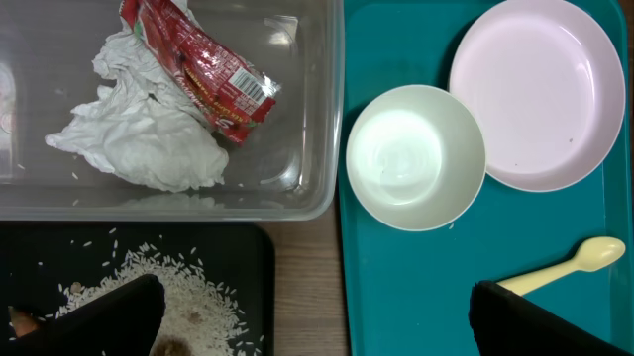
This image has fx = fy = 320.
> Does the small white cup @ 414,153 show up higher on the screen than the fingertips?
yes
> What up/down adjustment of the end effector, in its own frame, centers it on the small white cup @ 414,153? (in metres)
0.040 metres down
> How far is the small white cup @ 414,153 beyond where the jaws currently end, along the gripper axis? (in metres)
about 0.215 metres
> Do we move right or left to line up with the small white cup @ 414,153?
right
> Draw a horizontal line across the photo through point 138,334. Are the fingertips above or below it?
above
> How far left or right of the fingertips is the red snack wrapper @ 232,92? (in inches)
2.7 inches left
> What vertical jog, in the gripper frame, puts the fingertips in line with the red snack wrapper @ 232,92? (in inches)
0.8 inches up
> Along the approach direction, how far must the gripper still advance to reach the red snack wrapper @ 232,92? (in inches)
about 7.7 inches
